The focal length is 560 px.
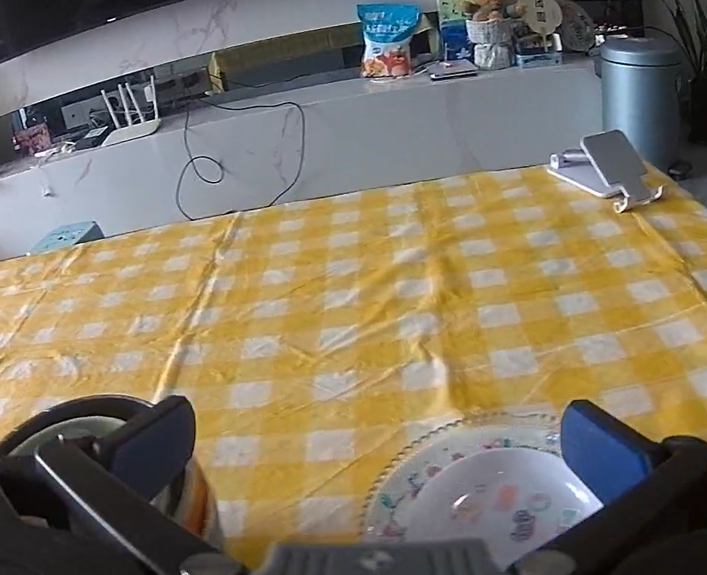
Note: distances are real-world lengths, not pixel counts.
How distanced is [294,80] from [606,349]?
1.639 meters

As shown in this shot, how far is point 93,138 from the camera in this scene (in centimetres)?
167.2

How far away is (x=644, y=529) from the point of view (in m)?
0.063

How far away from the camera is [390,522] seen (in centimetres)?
26.9

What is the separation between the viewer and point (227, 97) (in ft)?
5.712

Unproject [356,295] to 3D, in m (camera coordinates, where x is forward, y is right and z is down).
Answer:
(0.484, 0.003, 0.006)

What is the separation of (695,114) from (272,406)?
1.788m

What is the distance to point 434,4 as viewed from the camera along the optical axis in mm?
1630

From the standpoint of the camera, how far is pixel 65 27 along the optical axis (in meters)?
1.549

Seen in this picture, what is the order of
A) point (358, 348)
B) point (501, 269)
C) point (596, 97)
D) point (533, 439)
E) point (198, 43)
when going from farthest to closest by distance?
1. point (198, 43)
2. point (596, 97)
3. point (501, 269)
4. point (358, 348)
5. point (533, 439)

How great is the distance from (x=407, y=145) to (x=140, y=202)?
0.843 meters

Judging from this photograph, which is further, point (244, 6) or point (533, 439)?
point (244, 6)

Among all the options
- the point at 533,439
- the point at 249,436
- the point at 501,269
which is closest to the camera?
the point at 533,439

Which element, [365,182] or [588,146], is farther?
[365,182]

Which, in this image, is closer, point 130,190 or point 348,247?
point 348,247

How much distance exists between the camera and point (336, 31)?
1.707 m

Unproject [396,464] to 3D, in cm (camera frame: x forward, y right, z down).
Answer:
(30.0, 2.3, 9.6)

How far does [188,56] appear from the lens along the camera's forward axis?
5.622 feet

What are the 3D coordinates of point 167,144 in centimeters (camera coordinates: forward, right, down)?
(161.0, -55.8, -42.3)

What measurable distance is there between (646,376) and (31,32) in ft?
6.478

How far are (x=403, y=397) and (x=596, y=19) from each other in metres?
1.769

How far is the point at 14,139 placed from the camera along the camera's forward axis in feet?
6.141

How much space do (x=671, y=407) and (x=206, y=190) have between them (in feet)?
5.130
